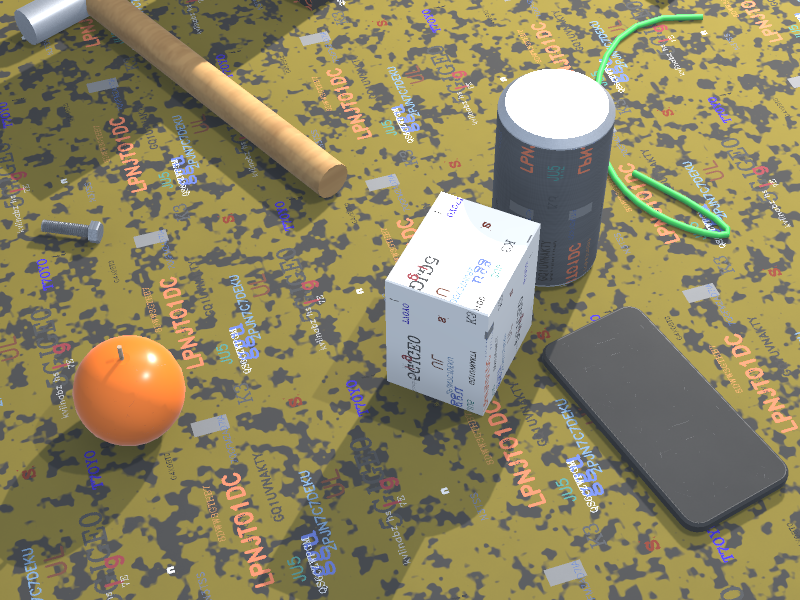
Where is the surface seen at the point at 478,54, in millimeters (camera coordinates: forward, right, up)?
(1065, 55, 172)

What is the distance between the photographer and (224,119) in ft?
3.31

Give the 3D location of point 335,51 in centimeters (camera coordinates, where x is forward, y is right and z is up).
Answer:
(106.8, -4.5, 17.4)

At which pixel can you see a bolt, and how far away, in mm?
[75,229], 944 mm

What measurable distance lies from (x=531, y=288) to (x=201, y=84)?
28.6cm

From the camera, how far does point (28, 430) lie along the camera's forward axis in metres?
0.86

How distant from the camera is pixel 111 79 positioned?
3.444 feet

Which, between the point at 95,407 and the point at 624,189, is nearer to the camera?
the point at 95,407

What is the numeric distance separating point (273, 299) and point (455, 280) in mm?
152

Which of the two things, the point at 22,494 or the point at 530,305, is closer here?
the point at 22,494

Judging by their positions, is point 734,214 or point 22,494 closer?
point 22,494

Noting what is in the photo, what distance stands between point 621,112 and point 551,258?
17.3 cm

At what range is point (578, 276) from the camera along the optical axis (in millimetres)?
921

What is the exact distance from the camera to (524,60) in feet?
3.48

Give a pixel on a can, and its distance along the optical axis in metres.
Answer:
(555, 165), 0.841 metres

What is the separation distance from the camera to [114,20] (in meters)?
1.06

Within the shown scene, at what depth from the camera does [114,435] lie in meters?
0.82

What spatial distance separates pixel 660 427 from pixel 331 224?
9.81 inches

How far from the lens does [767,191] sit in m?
0.97
